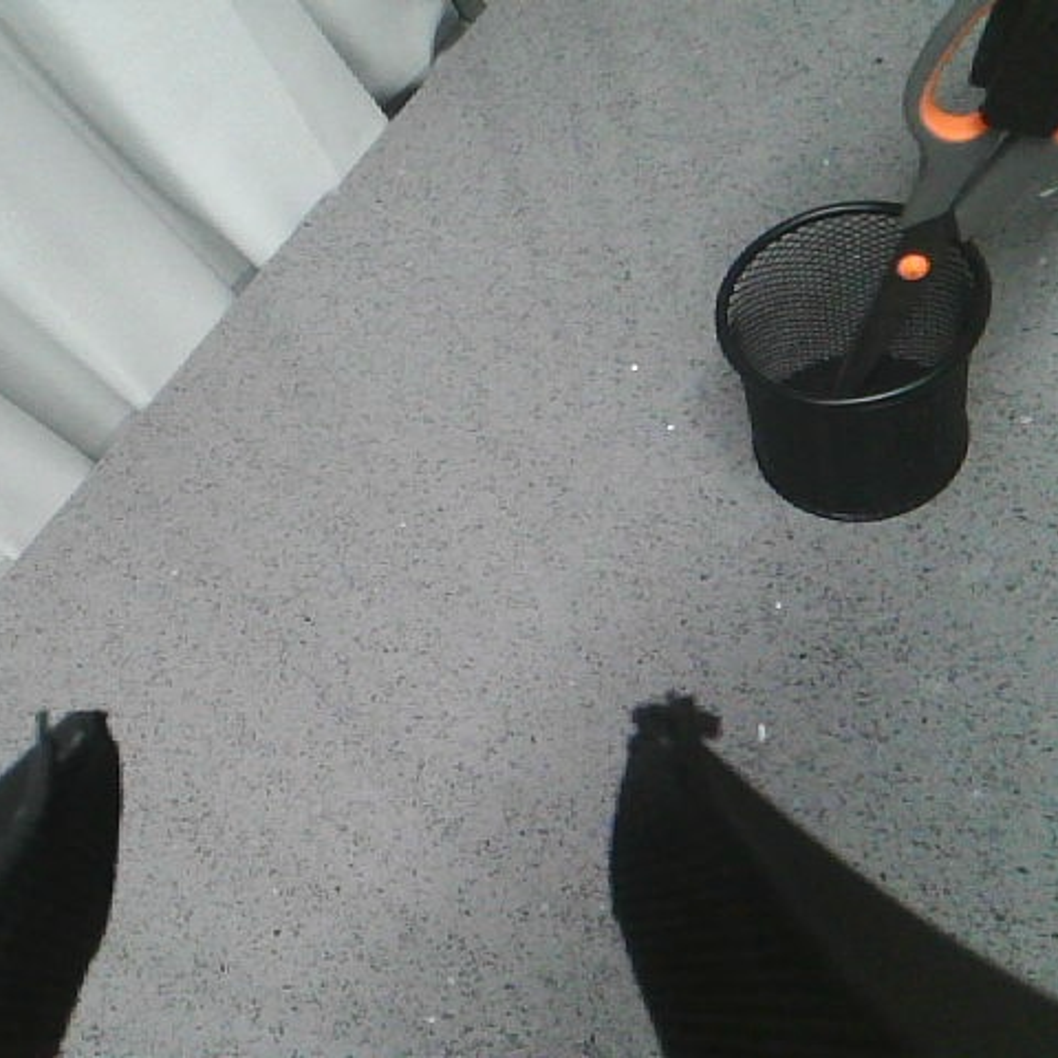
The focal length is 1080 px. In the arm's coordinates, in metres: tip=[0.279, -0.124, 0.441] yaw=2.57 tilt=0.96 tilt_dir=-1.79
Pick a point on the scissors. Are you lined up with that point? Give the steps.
Scissors: at (984, 153)
Spot straight below the gripper: (753, 1028)
Offset right in the picture ≈ 0.121 m
Offset up in the picture ≈ 0.236 m
Picture right, in the arm's axes = (cos(yaw), sin(yaw)) = (cos(2.57), sin(2.57)) = (-0.841, 0.541)
Picture up, in the arm's axes = (-sin(yaw), cos(yaw)) = (-0.541, -0.841)
Move = offset right · picture right + offset up · picture up = 0.121 · (-0.841, 0.541) + 0.236 · (-0.541, -0.841) = (-0.229, -0.133) m
New position = tip + move = (0.279, -0.124) + (-0.229, -0.133) = (0.050, -0.257) m
Distance to move = √((-0.229)² + (-0.133)²) = 0.265 m
Lined up (within 0.02 m)? 0.265 ≥ 0.02, so no
